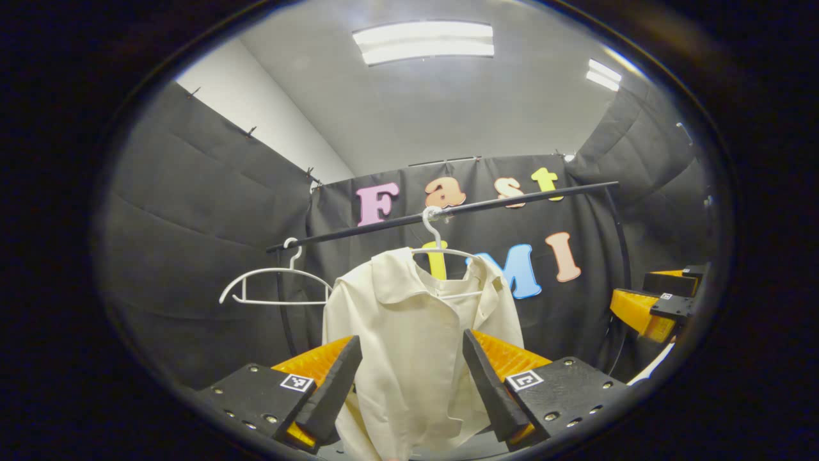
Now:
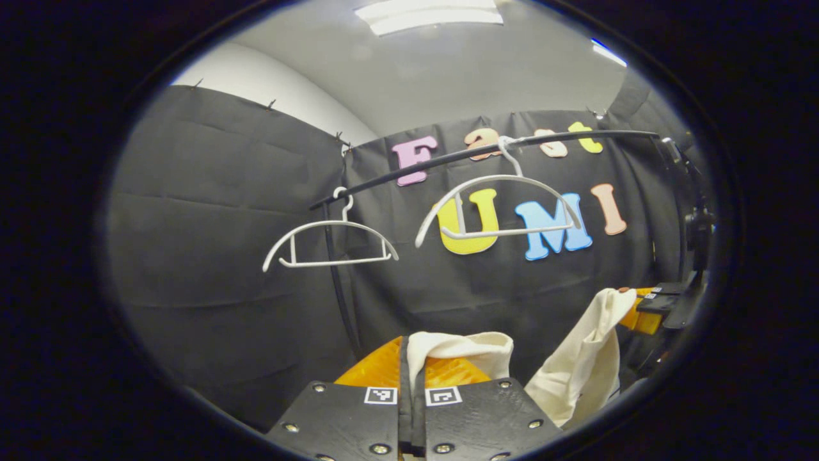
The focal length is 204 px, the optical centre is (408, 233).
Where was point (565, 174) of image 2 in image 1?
[520, 224]
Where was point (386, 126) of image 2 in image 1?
[360, 161]
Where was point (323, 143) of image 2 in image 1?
[293, 178]
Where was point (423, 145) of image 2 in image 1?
[386, 191]
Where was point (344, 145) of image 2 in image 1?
[314, 181]
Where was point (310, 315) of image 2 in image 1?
[264, 343]
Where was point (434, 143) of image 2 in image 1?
[395, 190]
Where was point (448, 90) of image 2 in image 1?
[425, 131]
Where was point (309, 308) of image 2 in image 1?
[263, 336]
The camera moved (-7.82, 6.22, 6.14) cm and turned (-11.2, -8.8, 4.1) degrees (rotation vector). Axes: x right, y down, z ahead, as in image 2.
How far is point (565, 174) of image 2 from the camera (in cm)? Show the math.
Same point in image 1: (520, 224)
Lens distortion: too large to triangulate
Depth ≈ 76.2 cm
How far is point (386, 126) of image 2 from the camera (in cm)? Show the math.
Same point in image 1: (360, 161)
Lens distortion: too large to triangulate
Depth ≈ 273.1 cm
